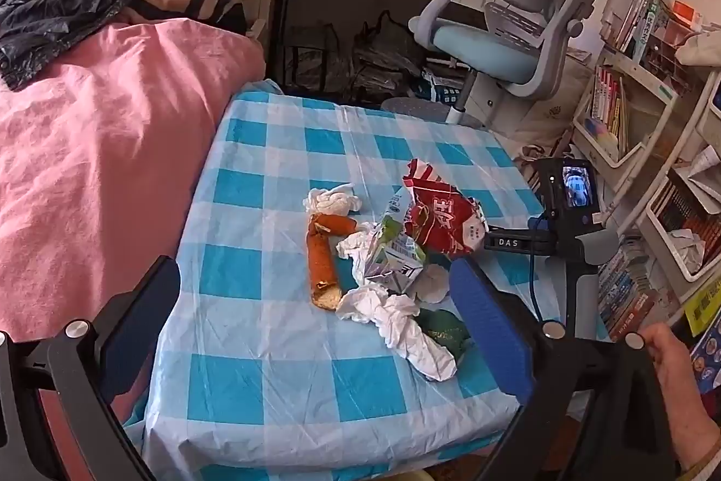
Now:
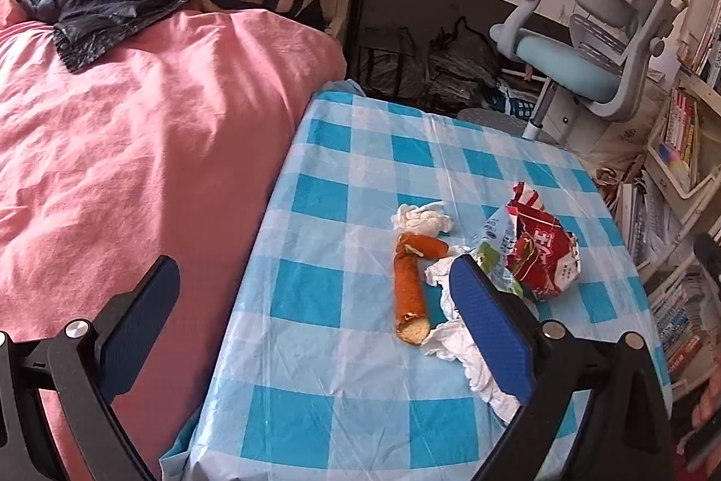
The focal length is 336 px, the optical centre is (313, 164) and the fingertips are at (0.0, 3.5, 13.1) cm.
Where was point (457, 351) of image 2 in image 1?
[369, 313]
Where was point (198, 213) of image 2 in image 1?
[131, 209]
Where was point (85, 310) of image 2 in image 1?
[42, 301]
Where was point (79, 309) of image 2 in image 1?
[38, 299]
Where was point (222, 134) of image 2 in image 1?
[149, 138]
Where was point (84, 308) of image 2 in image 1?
[42, 299]
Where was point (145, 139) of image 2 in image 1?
[82, 147]
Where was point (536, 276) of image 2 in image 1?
[438, 239]
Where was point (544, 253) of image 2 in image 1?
[447, 218]
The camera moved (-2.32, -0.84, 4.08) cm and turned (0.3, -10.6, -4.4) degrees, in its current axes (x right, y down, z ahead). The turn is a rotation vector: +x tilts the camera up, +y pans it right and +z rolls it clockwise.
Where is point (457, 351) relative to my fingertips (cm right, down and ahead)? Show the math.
In image 1: (369, 313)
Lens distortion: too large to triangulate
Depth ≈ 21.2 cm
Right of the camera ≈ 11.1 cm
Down from the camera ≈ 14.4 cm
Offset = (right, down, depth) - fingertips = (11.1, 14.4, 21.2) - (0.0, 3.5, 13.1) = (11.1, 10.9, 8.1) cm
If I closed now, would that point be between the fingertips? no
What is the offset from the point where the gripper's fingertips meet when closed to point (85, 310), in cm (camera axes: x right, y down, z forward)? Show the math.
In image 1: (42, 301)
Lens distortion: large, but it mostly cancels out here
Without the rotation = (42, 301) rotated by (-0.3, 10.6, 4.4) degrees = (124, 270)
Shift in y = 270 - 310 = -40 px
Pixels from centre = 270 - 164 = 106 px
Depth = (focal length × move down - pixels from centre × move ahead) / shift = (336 × (-0.84) - 106 × 4.08) / (-40) = (-282.24 - 432.48) / (-40) = -714.72 / (-40) = 17.9 cm
Right of the camera ≈ -16.0 cm
Down from the camera ≈ 10.2 cm
Offset = (right, down, depth) - fingertips = (-16.0, 10.2, 17.9) - (0.0, 3.5, 13.1) = (-16.0, 6.7, 4.8) cm
If I closed now, would that point be between the fingertips? no
